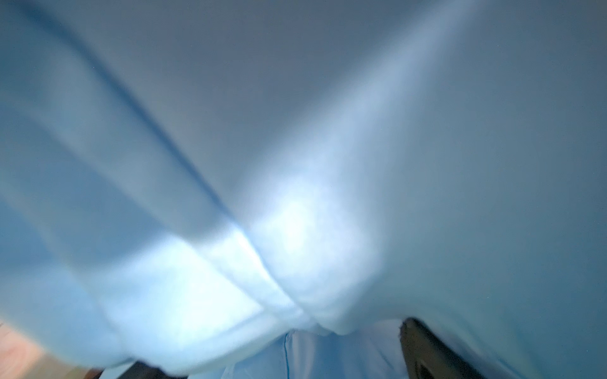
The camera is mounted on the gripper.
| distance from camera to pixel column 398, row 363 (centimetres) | 15 |
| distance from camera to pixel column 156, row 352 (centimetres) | 7 |
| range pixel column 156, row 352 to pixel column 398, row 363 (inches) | 6 |
